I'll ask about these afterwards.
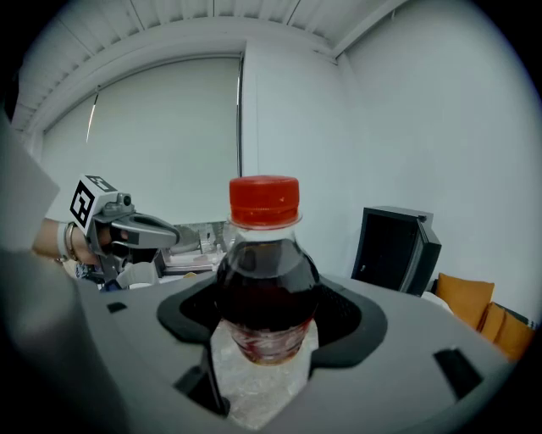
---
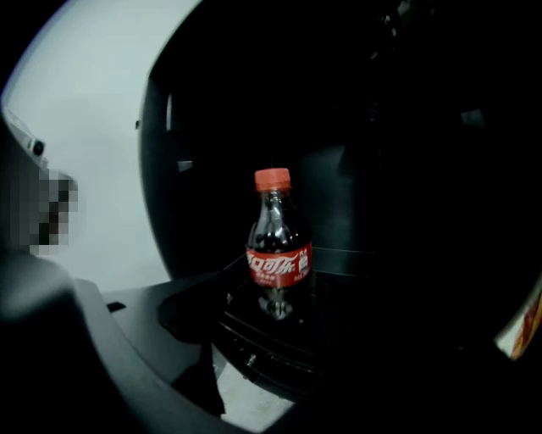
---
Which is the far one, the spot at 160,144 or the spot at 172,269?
The spot at 172,269 is farther.

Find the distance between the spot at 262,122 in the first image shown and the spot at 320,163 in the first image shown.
I'd say 21.5 inches.

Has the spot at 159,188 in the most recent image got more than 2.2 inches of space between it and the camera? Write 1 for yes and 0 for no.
1

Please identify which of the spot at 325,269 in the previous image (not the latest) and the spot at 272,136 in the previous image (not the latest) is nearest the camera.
The nearer one is the spot at 272,136 in the previous image (not the latest).

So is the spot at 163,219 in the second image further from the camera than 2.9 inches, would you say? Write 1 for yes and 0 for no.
1

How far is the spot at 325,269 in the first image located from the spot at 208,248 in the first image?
It's about 49.8 inches.

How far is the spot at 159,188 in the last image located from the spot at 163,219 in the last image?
I'd say 1.6 inches.

